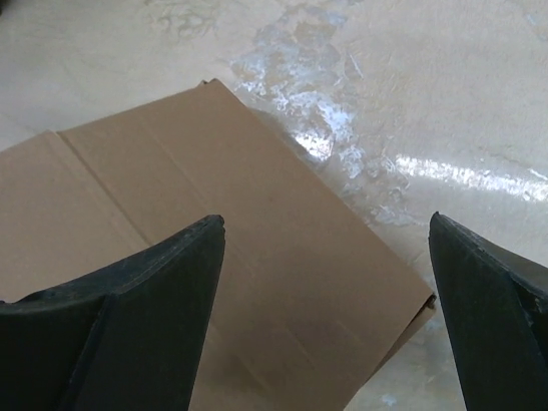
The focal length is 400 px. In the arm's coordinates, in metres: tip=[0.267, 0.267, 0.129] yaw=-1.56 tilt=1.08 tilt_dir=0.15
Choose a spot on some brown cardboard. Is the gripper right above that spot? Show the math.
Brown cardboard: pixel (317, 303)
Going straight down, the gripper lands at: (354, 231)
Offset right in the image ≈ -0.012 m
Offset up in the image ≈ -0.034 m
Image right, in the arm's axes = (cos(yaw), sin(yaw)) = (cos(-1.56), sin(-1.56)) = (0.011, -1.000)
Image up, in the arm's axes = (-sin(yaw), cos(yaw)) = (1.000, 0.011)
Move = offset right · image right + offset up · image up = -0.012 · (0.011, -1.000) + (-0.034) · (1.000, 0.011) = (-0.034, 0.012) m
New position = tip + move = (0.267, 0.267) + (-0.034, 0.012) = (0.233, 0.279) m
Length of the move = √((-0.034)² + 0.012²) = 0.036 m
Lined up (within 0.02 m)? 0.036 ≥ 0.02, so no
